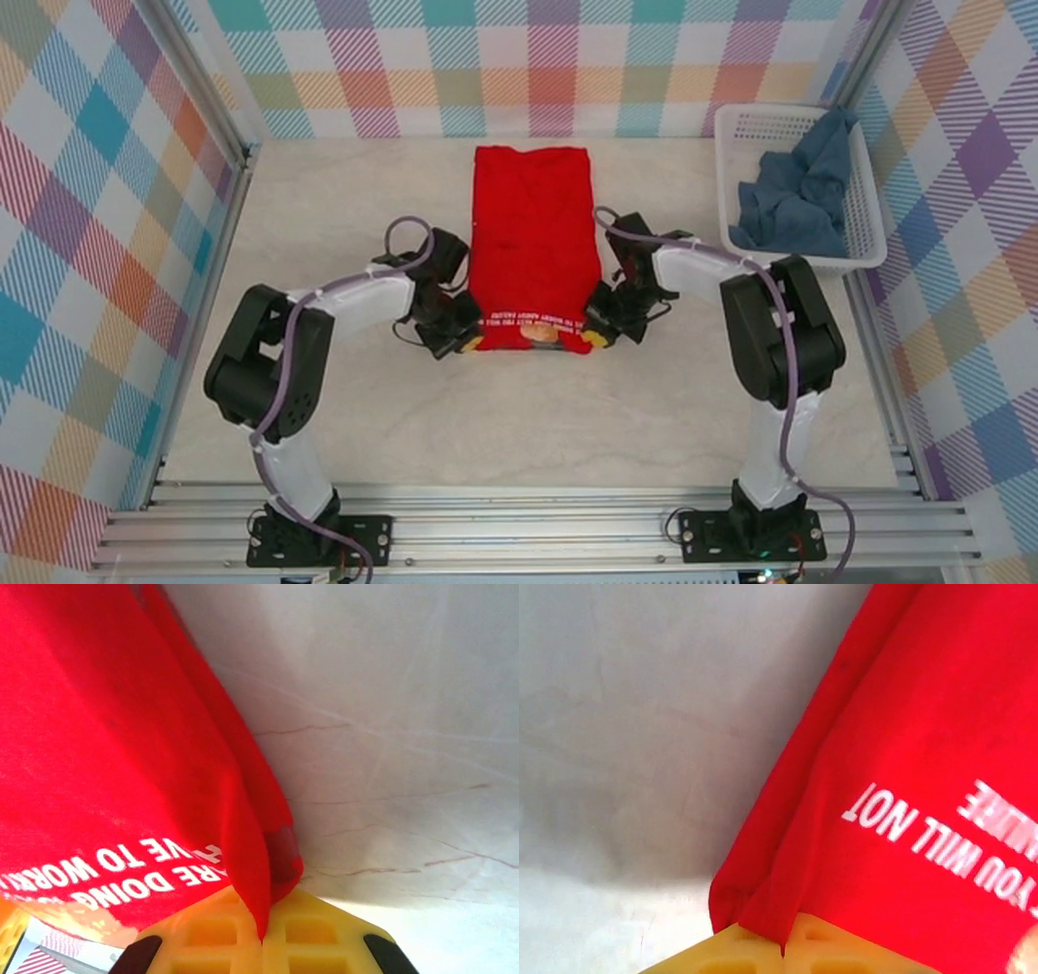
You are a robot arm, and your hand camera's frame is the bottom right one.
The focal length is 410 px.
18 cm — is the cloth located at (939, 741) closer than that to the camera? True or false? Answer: True
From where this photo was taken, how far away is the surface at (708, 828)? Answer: 9.5 cm
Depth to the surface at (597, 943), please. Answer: 9.9 cm
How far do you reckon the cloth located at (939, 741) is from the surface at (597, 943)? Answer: 9.5 cm
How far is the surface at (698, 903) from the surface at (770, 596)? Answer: 7.5 cm
